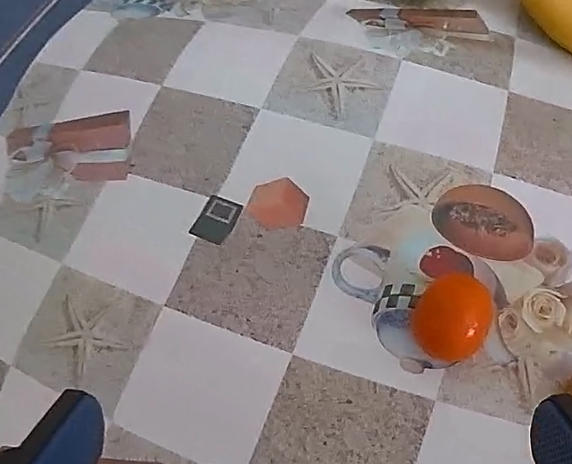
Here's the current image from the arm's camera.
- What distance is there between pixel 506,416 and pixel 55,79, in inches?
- Best guess: 13.3 inches.
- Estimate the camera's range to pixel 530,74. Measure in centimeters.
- The camera is 28.5 centimeters from pixel 530,74.
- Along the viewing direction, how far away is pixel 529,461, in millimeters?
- Roughly 190 millimeters from the viewpoint.
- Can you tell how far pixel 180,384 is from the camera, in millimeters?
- It's roughly 223 millimeters from the lens.
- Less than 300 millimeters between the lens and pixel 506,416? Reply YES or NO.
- YES
